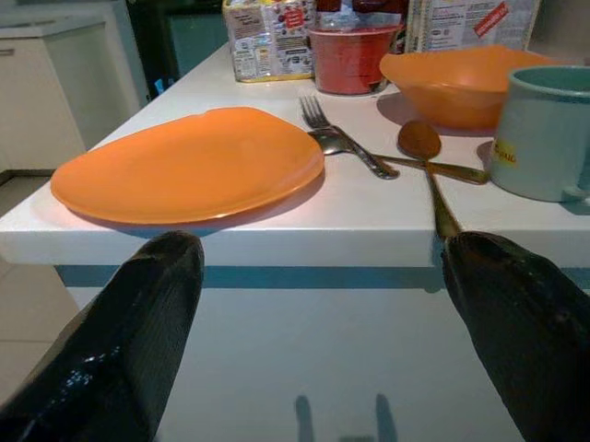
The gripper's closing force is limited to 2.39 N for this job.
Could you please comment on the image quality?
The picture is adequately lit but looks somewhat soft and grainy.
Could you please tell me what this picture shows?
A white tabletop holds orange dishware, some cutlery, a teal mug, a red tub and some packaged goods, with two dark gripper fingers in the foreground.
Farther one, the spot at (97, 168) or the spot at (407, 28)?
The spot at (407, 28).
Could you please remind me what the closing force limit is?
The closing force limit is 2.39 N.
is the spot at (515, 367) nearer to camera compared to the point at pixel (189, 166)
(yes/no)
Yes.
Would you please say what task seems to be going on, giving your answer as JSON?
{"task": "handling or arranging tableware on a table", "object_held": null}
